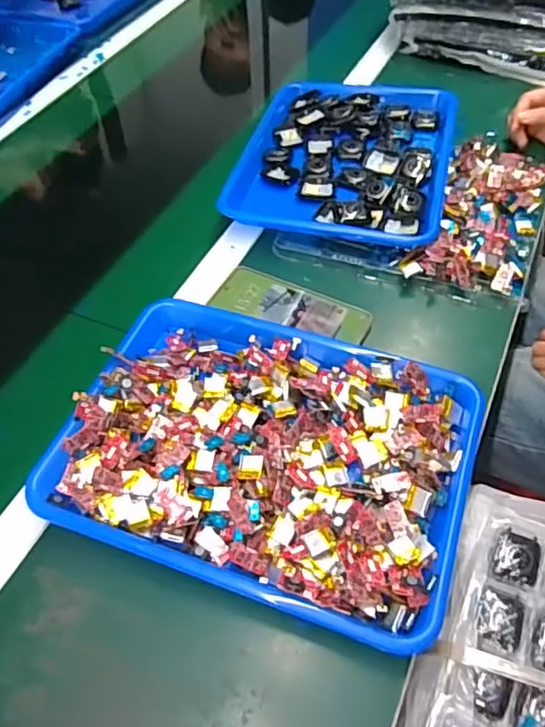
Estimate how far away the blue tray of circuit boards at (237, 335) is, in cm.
49.5
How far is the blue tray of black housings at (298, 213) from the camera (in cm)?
75.9
